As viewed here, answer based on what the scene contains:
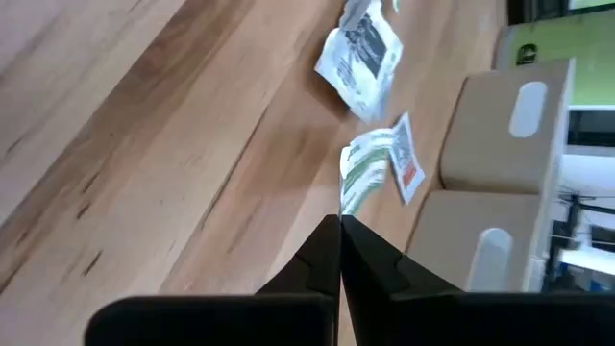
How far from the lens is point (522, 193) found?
0.225 meters

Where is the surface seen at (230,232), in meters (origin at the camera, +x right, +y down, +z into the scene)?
(-0.030, 0.021, 0.113)

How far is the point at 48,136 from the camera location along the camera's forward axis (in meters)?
0.071

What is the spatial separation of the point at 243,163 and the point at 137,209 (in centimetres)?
3.8

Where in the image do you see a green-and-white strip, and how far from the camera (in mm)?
[360, 173], 174 mm

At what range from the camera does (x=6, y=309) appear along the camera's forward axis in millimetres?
69

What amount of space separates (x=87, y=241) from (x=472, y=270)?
219mm

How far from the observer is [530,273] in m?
0.199

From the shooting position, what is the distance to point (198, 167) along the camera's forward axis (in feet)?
0.330

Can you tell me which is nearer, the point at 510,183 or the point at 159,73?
the point at 159,73

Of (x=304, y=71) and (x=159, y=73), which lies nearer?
(x=159, y=73)

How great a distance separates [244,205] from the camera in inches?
4.61

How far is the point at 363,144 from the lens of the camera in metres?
0.174

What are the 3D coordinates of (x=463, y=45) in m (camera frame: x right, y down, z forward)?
(0.142, -0.121, 0.290)

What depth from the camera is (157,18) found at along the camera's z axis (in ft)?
0.281

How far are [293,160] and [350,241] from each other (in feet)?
0.196

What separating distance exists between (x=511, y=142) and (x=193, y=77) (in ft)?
0.799

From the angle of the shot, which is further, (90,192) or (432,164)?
(432,164)
